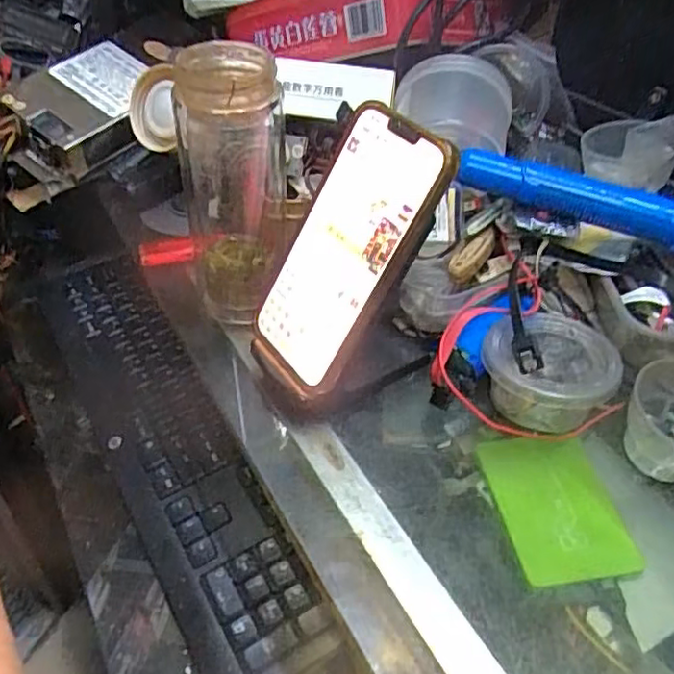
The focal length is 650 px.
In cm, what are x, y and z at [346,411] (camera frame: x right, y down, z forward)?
(0.6, 4.6, 40.5)

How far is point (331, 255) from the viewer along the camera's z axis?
1.281ft

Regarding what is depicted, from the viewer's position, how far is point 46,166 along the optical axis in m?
0.574

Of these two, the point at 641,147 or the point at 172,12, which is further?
the point at 172,12

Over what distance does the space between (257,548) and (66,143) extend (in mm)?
366

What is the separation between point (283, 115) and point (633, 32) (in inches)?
10.07

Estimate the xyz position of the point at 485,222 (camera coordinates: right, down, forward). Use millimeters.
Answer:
(103, -80, 455)

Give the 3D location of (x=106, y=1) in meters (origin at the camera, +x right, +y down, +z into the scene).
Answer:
(-0.251, -0.364, 0.704)

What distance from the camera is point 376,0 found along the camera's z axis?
488 millimetres

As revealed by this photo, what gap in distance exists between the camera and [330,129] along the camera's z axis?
487 millimetres

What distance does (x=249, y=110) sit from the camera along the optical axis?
1.183 ft

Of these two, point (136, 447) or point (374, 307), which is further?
point (136, 447)

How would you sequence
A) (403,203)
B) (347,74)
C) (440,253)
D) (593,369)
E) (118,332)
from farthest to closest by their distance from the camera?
(118,332)
(347,74)
(440,253)
(593,369)
(403,203)

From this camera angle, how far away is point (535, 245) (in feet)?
1.457

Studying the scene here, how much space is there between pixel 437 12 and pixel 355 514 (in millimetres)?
373

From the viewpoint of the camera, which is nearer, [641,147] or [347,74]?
[641,147]

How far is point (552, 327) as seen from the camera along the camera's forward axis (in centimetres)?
41.7

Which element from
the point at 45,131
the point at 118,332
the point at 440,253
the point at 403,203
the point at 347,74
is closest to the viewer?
the point at 403,203

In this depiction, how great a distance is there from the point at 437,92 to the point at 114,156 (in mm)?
285

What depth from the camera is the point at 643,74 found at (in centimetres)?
46.5

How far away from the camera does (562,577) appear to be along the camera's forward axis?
0.363 m

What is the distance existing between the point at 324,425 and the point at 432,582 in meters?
0.112

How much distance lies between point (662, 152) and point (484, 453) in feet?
0.773
